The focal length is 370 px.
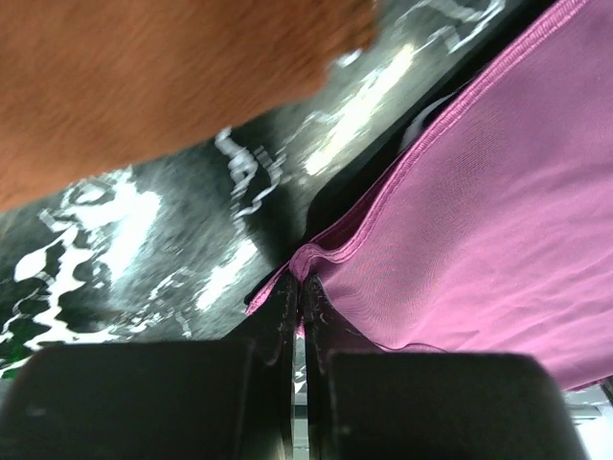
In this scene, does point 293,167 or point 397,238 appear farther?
point 397,238

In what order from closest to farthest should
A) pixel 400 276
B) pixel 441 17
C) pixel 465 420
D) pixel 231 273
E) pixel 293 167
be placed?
pixel 465 420 → pixel 441 17 → pixel 293 167 → pixel 231 273 → pixel 400 276

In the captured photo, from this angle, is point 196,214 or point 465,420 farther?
point 196,214

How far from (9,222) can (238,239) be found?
64 millimetres

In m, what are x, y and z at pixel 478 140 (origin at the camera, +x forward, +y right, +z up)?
(0.121, 0.056, 0.030)

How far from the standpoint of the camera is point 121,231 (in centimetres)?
11.4

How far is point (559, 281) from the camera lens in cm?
20.7

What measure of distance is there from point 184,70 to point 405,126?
0.07 metres

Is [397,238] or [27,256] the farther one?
[397,238]

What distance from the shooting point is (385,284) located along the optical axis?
0.557ft

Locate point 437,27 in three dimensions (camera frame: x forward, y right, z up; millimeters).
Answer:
(88, 31, 49)

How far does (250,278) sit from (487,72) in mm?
104

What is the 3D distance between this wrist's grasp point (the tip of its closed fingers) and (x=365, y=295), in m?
0.04

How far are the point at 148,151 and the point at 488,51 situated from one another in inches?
3.47

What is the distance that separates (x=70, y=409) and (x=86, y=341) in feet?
0.50

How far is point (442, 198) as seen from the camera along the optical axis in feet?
0.46

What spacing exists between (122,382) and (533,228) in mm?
178

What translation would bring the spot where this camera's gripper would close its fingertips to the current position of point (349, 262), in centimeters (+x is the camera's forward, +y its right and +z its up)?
(0.1, 1.8, 0.8)

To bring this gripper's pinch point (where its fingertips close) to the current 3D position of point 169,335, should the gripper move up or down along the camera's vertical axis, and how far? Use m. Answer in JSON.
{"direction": "down", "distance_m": 0.026}

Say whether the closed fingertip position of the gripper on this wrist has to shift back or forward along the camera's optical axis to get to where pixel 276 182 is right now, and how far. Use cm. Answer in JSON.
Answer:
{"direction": "back", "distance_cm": 3.6}

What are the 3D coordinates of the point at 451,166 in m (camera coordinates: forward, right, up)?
(0.128, 0.049, 0.023)

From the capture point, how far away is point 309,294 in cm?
12.7

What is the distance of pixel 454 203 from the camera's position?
142 millimetres

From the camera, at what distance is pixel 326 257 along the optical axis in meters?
0.14

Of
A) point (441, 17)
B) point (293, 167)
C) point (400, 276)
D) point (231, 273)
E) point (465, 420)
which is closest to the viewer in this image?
point (465, 420)

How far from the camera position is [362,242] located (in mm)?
143

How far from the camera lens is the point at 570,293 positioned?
0.716 feet
